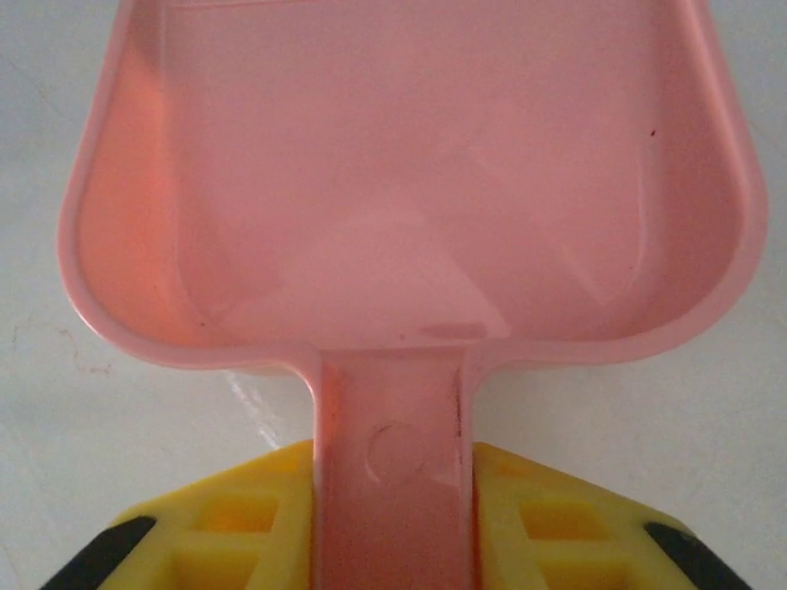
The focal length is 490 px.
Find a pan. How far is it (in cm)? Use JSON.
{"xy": [406, 184], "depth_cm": 12.5}
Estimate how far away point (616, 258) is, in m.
0.116
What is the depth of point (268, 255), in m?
0.122
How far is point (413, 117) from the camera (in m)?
0.129
